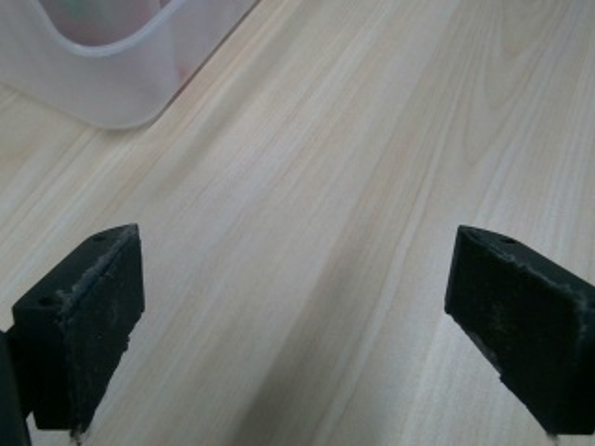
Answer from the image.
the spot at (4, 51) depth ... 0.143 meters
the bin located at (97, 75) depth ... 0.133 meters
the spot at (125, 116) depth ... 0.159 meters
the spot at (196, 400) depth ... 0.129 meters
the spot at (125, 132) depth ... 0.174 meters
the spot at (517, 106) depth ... 0.210 meters
